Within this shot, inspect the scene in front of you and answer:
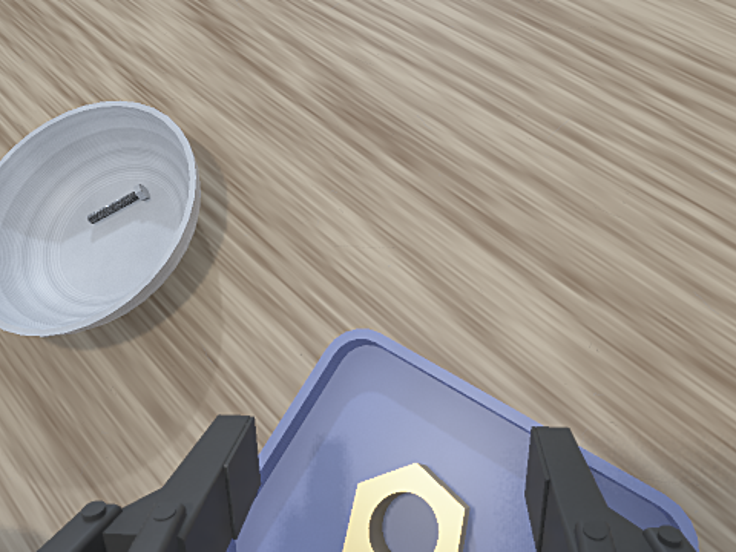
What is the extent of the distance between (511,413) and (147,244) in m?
0.20

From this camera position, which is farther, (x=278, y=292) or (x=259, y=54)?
(x=259, y=54)

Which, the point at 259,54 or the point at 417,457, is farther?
the point at 259,54

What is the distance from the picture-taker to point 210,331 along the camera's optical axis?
0.860 feet

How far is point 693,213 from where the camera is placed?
8.71 inches

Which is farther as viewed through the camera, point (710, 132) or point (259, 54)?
point (259, 54)

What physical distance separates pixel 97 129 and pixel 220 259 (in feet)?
0.32

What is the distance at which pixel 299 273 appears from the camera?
261 millimetres

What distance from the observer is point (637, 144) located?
0.24m

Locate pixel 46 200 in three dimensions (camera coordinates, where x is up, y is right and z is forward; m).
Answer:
(0.040, -0.167, 0.303)

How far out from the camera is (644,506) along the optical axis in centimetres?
18.7

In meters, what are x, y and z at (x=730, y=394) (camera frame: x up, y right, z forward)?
(-0.044, 0.134, 0.194)

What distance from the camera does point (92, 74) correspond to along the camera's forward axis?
1.143 ft

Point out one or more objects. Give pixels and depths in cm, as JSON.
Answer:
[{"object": "bolt", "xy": [120, 203], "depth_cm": 29.2}, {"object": "bowl", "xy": [49, 232], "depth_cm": 30.1}, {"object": "tray", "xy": [394, 428], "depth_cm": 22.0}, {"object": "nut", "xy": [377, 505], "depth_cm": 19.4}]

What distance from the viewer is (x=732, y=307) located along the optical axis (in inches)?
8.05

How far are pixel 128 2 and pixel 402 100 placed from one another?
207 millimetres

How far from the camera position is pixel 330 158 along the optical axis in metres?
0.28

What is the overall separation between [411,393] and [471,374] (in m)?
0.03
